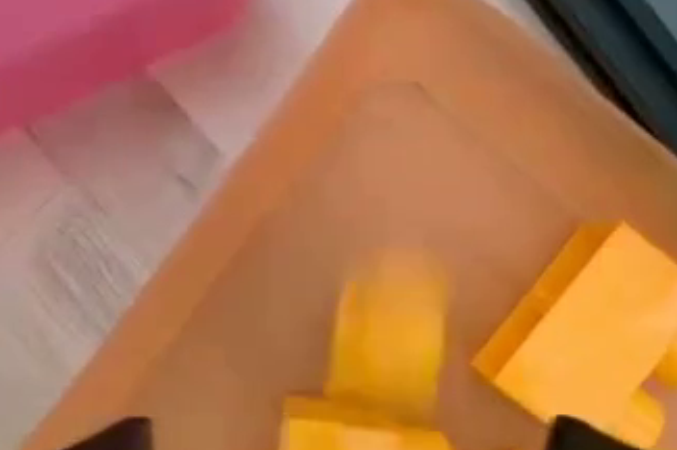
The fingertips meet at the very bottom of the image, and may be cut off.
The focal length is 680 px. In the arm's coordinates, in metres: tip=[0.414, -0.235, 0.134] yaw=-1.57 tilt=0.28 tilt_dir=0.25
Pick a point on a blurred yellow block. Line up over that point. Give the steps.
Blurred yellow block: pixel (388, 334)
Where the gripper would land: (345, 349)
Offset right in the image ~ 0.015 m
Offset up in the image ~ 0.006 m
Image right, in the arm's axes = (cos(yaw), sin(yaw)) = (cos(-1.57), sin(-1.57)) = (0.001, -1.000)
Image up, in the arm's axes = (-sin(yaw), cos(yaw)) = (1.000, 0.001)
Move = offset right * image right + offset up * image up = 0.015 * (0.001, -1.000) + 0.006 * (1.000, 0.001) = (0.006, -0.015) m
Goal = tip + move = (0.414, -0.235) + (0.006, -0.015) = (0.420, -0.250) m
Length of the move = sqrt(0.006**2 + (-0.015)**2) = 0.016 m
Lined up already (within 0.02 m)? 0.016 < 0.02, so yes
